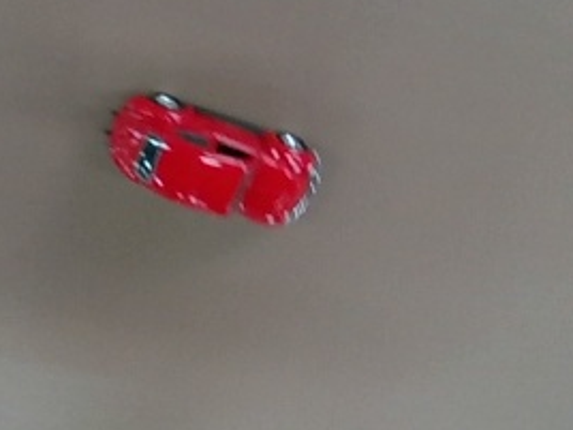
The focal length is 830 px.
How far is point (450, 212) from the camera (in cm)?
37.7
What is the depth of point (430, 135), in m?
0.359
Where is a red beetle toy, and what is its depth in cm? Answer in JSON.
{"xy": [214, 159], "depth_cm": 34.1}
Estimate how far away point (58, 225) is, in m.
0.395
